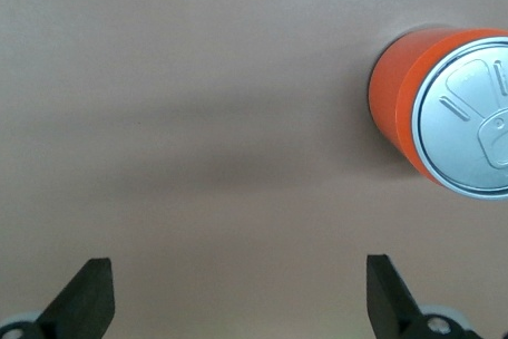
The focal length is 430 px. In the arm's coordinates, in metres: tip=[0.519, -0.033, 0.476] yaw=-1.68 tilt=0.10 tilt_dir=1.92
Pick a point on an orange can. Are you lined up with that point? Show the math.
Orange can: pixel (472, 110)
Where the gripper would land: (286, 94)
Offset right in the picture ≈ 0.196 m
Offset up in the picture ≈ 0.008 m (measured in the arm's xy plane; from this camera angle, the point appears below the landing spot)
Picture right, in the arm's axes = (cos(yaw), sin(yaw)) = (cos(-1.68), sin(-1.68)) = (-0.109, -0.994)
Picture up, in the arm's axes = (-sin(yaw), cos(yaw)) = (0.994, -0.109)
Move = offset right * picture right + offset up * picture up = 0.196 * (-0.109, -0.994) + 0.008 * (0.994, -0.109) = (-0.013, -0.196) m
Goal = tip + move = (0.519, -0.033) + (-0.013, -0.196) = (0.506, -0.229) m
Distance to move = sqrt((-0.013)^2 + (-0.196)^2) = 0.196 m
Lined up (within 0.02 m)? 0.196 >= 0.02, so no
